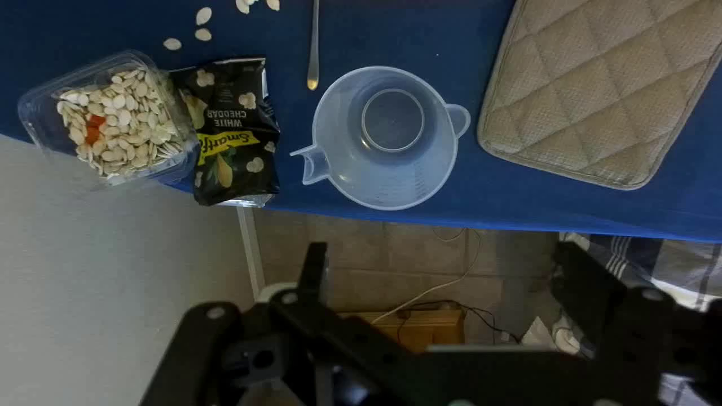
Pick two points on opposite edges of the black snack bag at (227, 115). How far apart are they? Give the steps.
Physical size ≈ 15.9 cm
Edges: (216, 61), (243, 195)
Size in pixels = √((243 − 216)² + (195 − 61)²) = 137 px
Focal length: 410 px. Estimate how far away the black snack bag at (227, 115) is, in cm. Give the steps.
Depth = focal length × physical size / size in pixels = 410 × 15.9 / 137 = 47.6 cm
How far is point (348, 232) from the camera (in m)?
1.61
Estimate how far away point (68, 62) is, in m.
0.52
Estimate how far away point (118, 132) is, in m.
0.50
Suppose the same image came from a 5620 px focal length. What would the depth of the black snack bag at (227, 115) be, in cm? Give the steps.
Depth = focal length × physical size / size in pixels = 5620 × 15.9 / 137 = 652.2 cm
